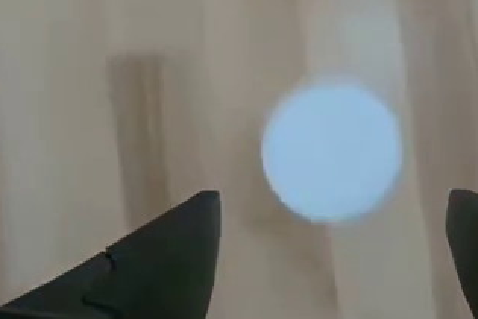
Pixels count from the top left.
the white cap seen at column 333, row 135 width estimate:
4.6 cm
lens-to-white cap seen at column 333, row 135 distance:
16.2 cm
